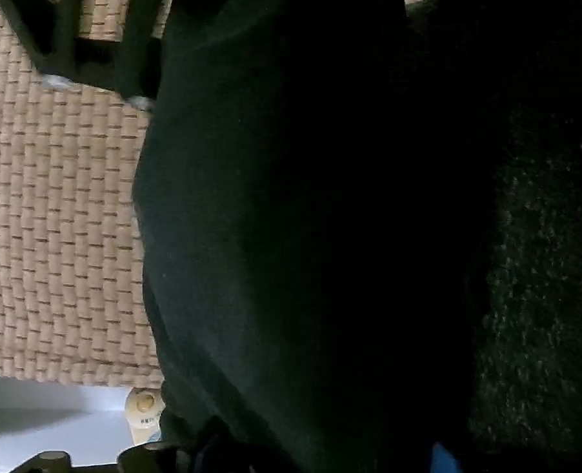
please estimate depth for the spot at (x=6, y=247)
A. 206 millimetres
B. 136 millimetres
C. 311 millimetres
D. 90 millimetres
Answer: C
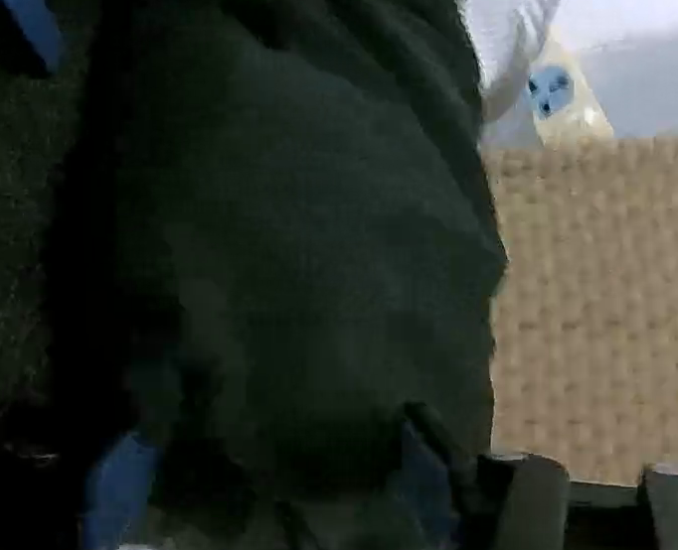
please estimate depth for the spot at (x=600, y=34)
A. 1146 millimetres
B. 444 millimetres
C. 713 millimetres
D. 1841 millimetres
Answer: B
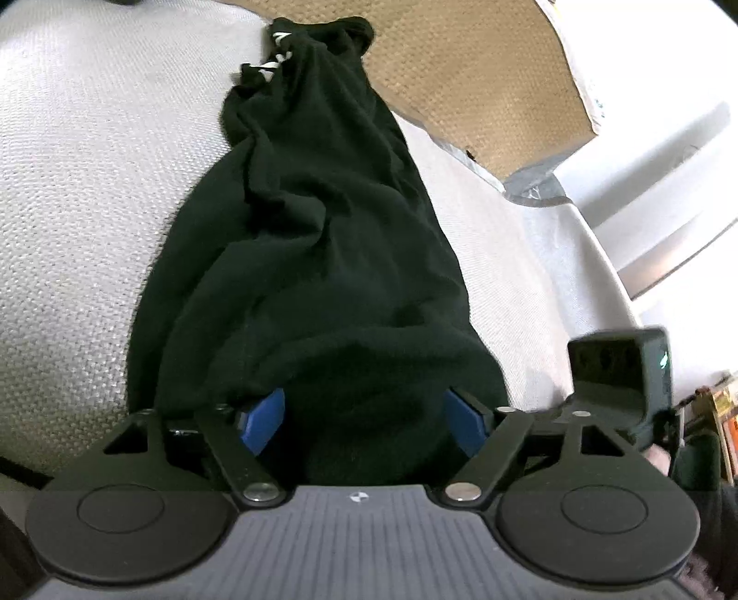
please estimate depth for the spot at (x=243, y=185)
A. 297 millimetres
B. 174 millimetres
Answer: B
